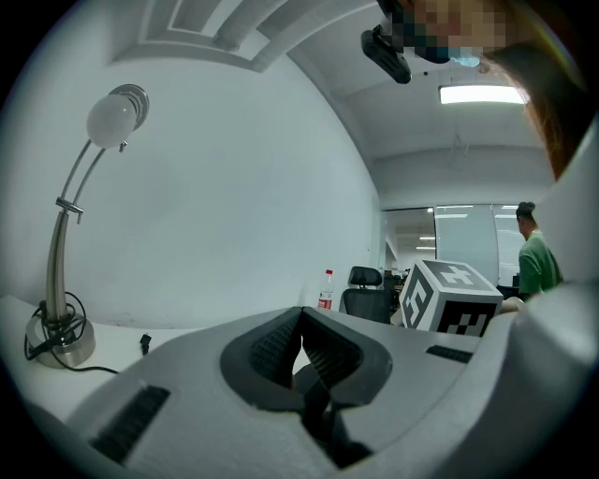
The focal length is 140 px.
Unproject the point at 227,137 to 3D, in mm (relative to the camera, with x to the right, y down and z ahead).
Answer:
(-247, -348, 390)

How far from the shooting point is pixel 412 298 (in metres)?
0.111

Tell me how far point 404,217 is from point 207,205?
3222mm

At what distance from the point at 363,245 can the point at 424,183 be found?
196.6cm

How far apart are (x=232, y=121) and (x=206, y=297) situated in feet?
1.966

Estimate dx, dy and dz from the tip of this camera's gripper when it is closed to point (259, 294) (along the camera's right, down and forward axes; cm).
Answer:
(-16.0, 15.4, 39.0)

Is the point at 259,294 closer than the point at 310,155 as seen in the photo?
Yes

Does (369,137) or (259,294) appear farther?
(369,137)

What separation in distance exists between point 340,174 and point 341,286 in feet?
2.884

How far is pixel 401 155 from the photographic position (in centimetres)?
226.6

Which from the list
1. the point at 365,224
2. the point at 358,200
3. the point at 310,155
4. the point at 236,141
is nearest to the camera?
the point at 236,141

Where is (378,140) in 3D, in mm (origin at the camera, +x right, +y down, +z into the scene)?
(1441, -1815, 2107)

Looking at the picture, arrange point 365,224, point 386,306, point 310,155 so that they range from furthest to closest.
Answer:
point 365,224
point 386,306
point 310,155

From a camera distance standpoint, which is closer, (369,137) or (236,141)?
(236,141)

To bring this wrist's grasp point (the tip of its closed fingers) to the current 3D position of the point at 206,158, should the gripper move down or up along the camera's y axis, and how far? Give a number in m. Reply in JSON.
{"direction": "up", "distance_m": 0.297}

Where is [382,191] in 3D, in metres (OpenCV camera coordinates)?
(1.587, -0.926, 2.447)

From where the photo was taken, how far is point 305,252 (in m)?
0.704

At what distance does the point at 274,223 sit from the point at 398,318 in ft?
1.637

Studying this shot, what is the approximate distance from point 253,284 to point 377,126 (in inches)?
112.88

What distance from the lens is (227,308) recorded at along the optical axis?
1.327ft

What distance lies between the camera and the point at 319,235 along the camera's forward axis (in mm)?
801

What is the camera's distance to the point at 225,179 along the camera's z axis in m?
0.399

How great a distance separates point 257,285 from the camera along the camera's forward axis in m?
0.494

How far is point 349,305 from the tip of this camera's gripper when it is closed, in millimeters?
1105

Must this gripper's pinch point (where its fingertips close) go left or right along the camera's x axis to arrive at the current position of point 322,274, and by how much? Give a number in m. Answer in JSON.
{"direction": "right", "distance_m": 0.124}

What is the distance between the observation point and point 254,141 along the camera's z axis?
46.8cm

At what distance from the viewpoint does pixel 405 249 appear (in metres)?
3.734
